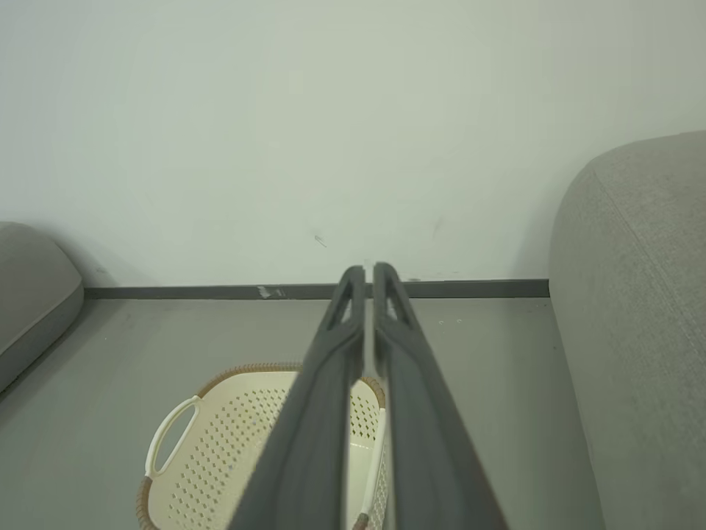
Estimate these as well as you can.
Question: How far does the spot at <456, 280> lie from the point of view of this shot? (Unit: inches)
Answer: 25.9 in

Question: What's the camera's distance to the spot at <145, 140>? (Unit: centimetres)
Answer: 62.3 cm

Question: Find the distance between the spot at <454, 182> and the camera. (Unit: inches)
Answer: 23.0 in

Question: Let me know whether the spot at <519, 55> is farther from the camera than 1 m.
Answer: No

